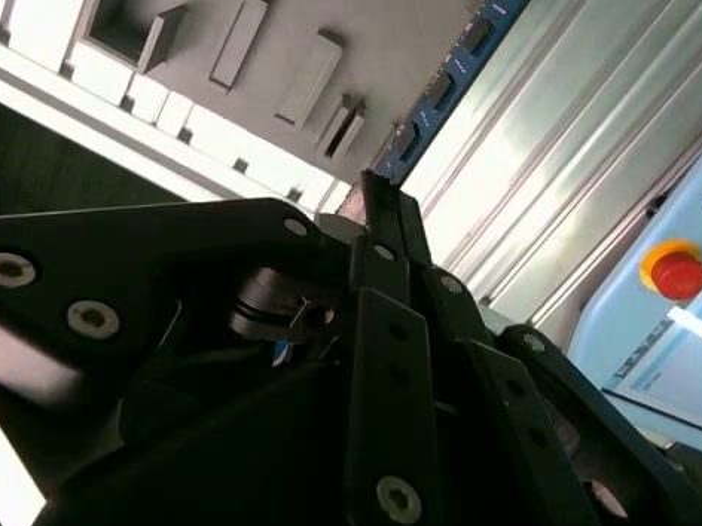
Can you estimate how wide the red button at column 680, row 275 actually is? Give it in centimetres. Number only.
2.8
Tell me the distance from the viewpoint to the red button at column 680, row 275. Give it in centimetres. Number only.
34.9
